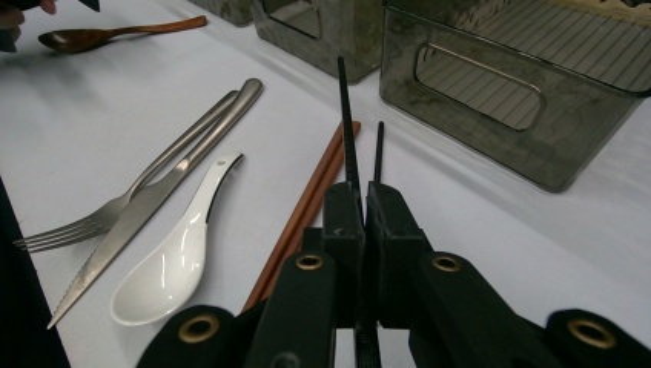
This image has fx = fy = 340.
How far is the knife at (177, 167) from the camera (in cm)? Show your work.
Real size ~ 21.1 cm
Edges: (63, 297), (256, 80)
Size in the image = sqrt((256 - 63)**2 + (297 - 80)**2) = 290 px
Distance from the camera = focal length * real size / size in the image = 340 * 21.1 / 290 = 24.7 cm
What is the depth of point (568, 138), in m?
0.180
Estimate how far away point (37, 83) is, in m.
0.354
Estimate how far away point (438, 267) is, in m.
0.069
